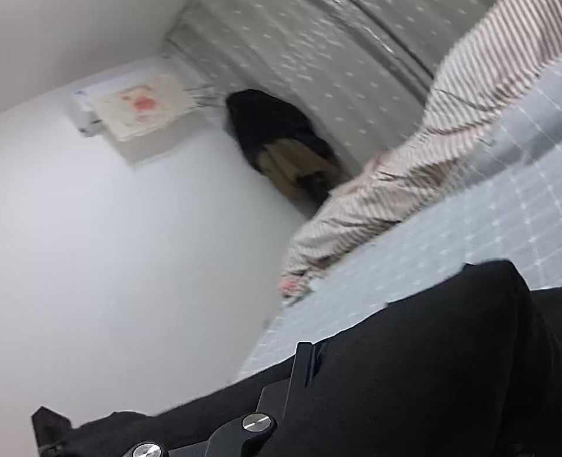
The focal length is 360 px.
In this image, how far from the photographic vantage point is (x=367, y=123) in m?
2.380

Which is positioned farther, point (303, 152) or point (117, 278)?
point (303, 152)

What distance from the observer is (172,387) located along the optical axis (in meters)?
1.531

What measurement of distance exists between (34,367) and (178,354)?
729 millimetres

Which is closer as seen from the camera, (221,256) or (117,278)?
(117,278)

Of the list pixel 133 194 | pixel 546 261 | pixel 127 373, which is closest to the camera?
pixel 546 261

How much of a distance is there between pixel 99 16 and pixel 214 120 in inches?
49.76

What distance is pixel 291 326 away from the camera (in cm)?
122.9

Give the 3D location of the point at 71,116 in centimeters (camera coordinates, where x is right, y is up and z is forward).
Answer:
(-139.6, 75.1, 199.9)

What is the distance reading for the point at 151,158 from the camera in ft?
7.214

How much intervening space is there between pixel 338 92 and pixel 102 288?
1.921 meters

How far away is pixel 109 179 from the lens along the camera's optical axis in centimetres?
194.6

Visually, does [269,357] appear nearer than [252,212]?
Yes

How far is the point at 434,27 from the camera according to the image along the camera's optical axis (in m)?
1.865

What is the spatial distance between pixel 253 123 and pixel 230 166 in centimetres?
35.4

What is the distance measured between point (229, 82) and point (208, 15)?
0.613 meters

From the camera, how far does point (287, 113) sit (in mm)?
2529

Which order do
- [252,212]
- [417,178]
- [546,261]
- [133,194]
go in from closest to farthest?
[546,261], [417,178], [133,194], [252,212]

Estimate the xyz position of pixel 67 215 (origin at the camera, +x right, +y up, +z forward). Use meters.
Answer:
(-1.146, 0.090, 1.683)

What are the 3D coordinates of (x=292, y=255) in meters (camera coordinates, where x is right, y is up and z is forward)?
(0.048, -0.110, 1.495)

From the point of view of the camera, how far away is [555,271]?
0.407m

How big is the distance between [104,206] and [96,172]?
24.6 centimetres

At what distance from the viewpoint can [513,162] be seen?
2.381ft
